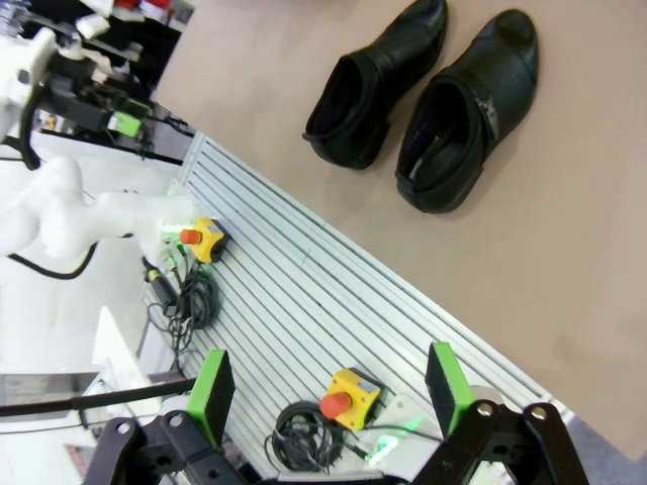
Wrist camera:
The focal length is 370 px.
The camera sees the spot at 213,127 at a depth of 0.68 metres.
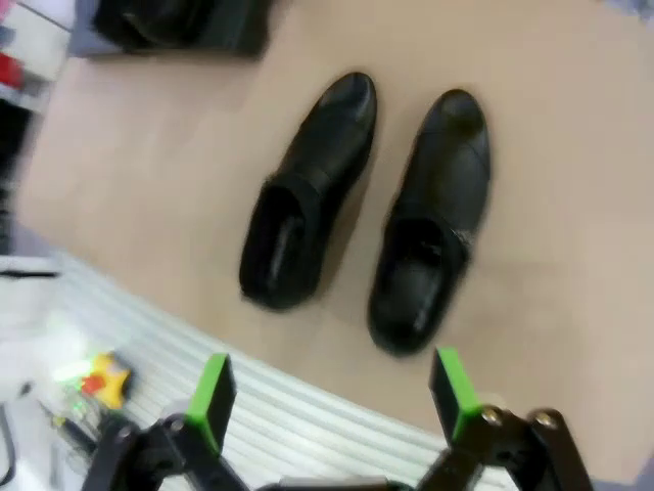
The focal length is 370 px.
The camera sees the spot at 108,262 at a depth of 0.50 metres.
